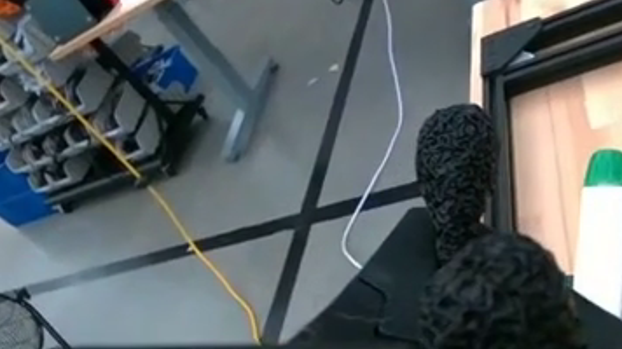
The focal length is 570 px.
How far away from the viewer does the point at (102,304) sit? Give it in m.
Its depth is about 2.445 m.

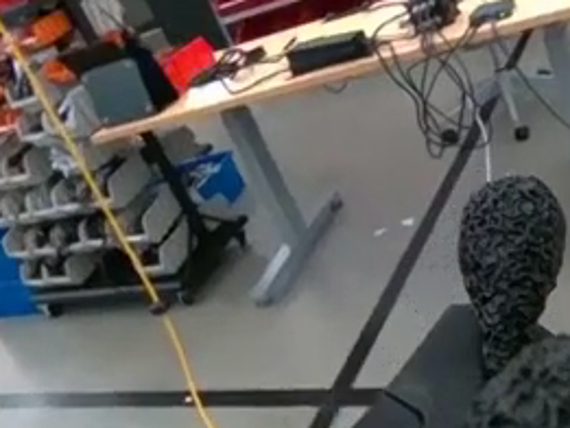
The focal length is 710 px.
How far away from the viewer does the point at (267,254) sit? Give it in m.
Its depth is about 3.055 m.

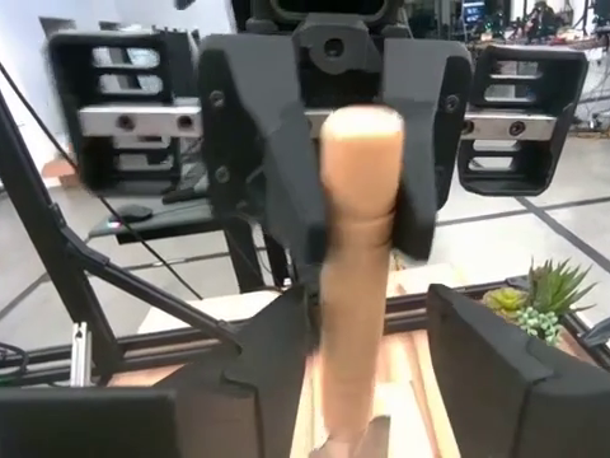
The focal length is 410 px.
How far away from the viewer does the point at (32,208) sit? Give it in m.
Its depth is about 0.574 m.

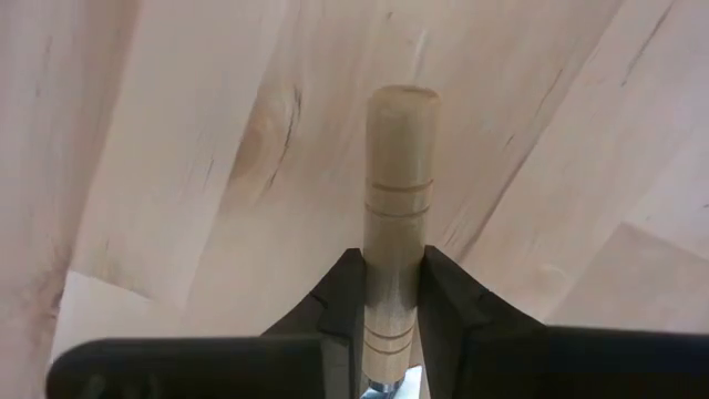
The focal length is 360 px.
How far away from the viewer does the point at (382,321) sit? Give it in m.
Its depth is about 0.102 m.

